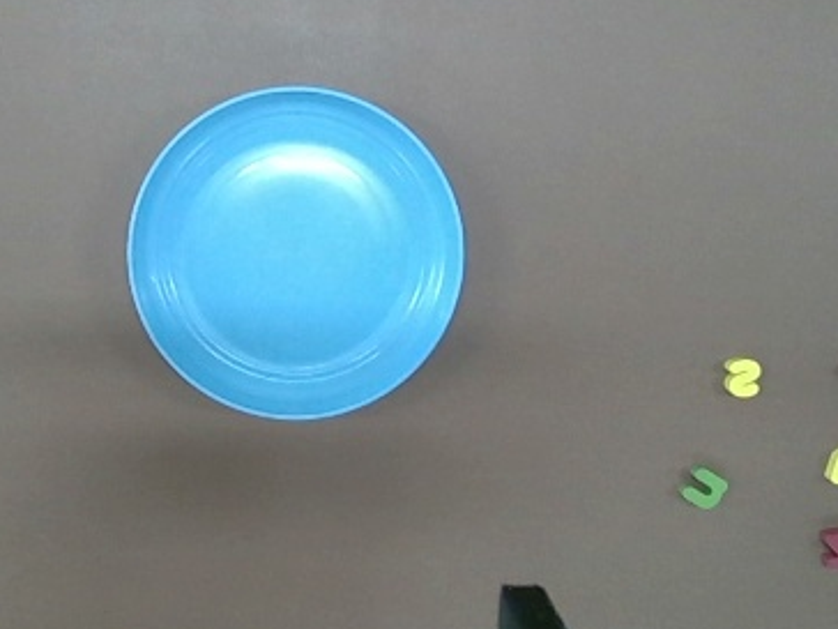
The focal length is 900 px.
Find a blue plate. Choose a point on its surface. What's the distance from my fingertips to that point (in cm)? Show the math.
Where the fingertips would meet: pixel (239, 606), depth ~ 16.4 cm
Blue plate: pixel (295, 229), depth ~ 54.1 cm
Ahead = object depth - fingertip depth = 54.1 - 16.4 = 37.7 cm
Right of the fingertips ~ 1.1 cm
Down from the fingertips ~ -8.6 cm
Distance = sqrt(ahead**2 + right**2 + down**2) = sqrt(37.7**2 + 1.1**2 + (-8.6)**2) = 38.7 cm
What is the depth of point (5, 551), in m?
0.572
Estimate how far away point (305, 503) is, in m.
0.571
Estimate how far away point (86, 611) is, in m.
0.578
